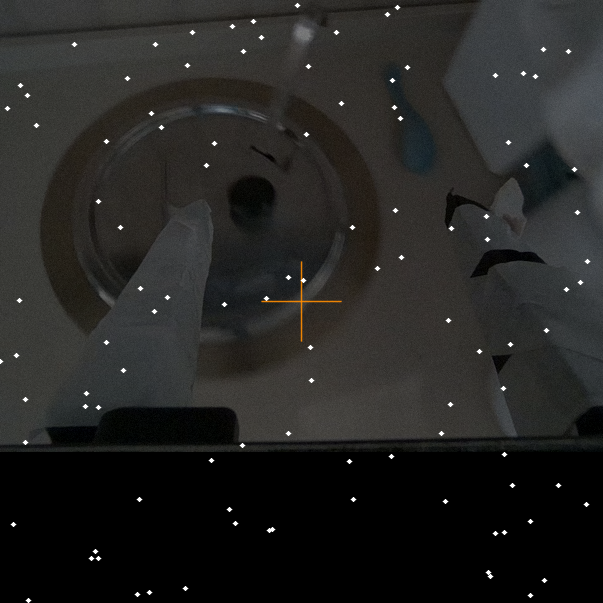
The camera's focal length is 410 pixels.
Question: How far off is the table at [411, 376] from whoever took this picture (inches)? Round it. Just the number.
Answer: 14

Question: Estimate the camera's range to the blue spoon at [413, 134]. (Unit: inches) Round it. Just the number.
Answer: 17

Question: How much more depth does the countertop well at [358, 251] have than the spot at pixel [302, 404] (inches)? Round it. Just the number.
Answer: 2

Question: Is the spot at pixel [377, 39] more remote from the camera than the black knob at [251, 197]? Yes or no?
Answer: yes

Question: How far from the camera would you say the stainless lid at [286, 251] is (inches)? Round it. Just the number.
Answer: 15

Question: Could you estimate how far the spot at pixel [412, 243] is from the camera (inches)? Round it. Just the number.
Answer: 16

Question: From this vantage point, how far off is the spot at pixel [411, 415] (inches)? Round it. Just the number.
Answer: 13

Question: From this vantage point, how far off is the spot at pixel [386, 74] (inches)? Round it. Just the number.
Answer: 18

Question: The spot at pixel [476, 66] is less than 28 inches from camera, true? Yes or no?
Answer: yes

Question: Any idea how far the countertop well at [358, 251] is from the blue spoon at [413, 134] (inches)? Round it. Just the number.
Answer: 6

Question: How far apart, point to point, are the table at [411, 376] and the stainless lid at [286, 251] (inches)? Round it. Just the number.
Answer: 6

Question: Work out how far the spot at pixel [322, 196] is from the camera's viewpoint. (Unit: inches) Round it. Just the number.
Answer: 16

